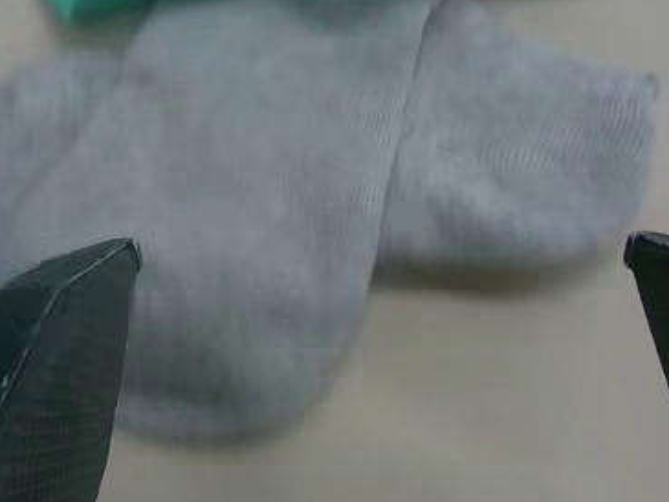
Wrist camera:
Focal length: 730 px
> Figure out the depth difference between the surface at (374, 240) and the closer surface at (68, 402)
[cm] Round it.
approximately 8 cm
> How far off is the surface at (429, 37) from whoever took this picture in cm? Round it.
approximately 19 cm
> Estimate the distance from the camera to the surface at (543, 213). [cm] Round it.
approximately 16 cm
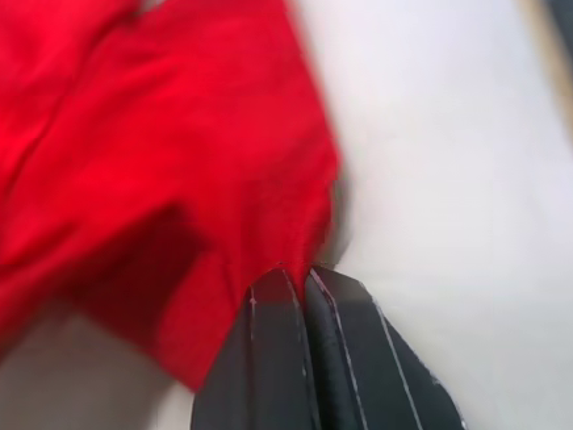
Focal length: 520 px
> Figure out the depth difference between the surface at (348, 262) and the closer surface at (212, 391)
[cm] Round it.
approximately 4 cm
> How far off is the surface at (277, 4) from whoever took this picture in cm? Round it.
approximately 13 cm
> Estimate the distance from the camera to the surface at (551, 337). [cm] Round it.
approximately 9 cm
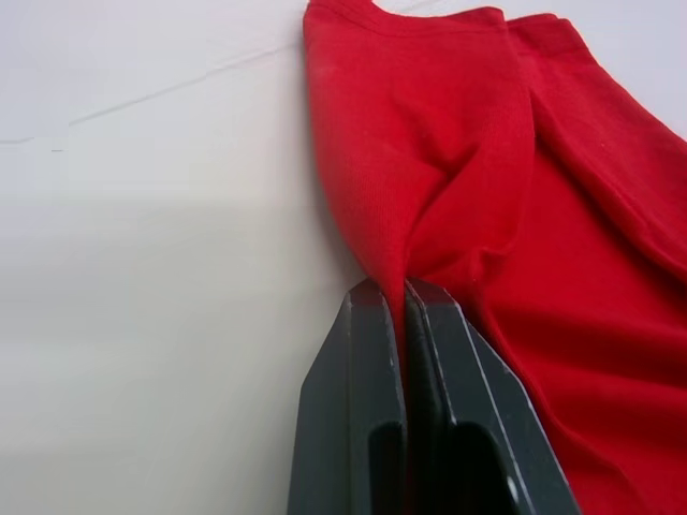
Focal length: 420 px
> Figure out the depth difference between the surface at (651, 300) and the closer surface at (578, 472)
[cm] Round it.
approximately 3 cm
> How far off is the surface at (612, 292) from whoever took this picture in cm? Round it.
approximately 11 cm
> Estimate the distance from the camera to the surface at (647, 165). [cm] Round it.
approximately 14 cm
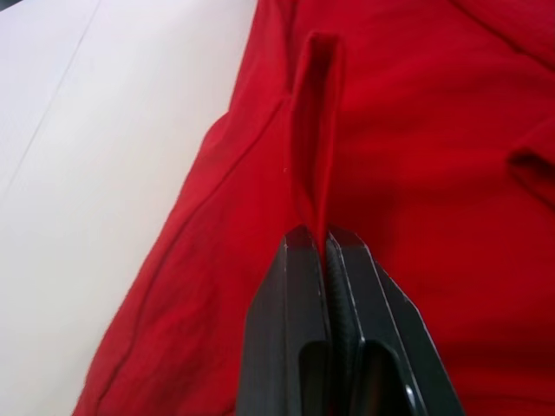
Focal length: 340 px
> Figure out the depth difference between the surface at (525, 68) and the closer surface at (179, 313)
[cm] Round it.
approximately 3 cm
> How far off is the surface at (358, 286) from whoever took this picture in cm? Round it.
approximately 7 cm
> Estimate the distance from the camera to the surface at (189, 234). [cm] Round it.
approximately 12 cm
